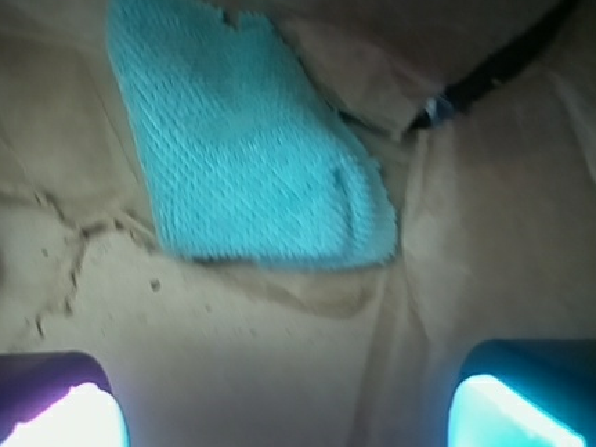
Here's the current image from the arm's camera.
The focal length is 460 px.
| estimated depth of the surface at [4, 318] (cm) | 12.5 |
| the surface at [234, 300] observed depth (cm) | 13.2 |
| the surface at [11, 26] z-depth (cm) | 13.9 |
| real distance the surface at [390, 252] to the surface at [11, 26] (cm) | 14.1 |
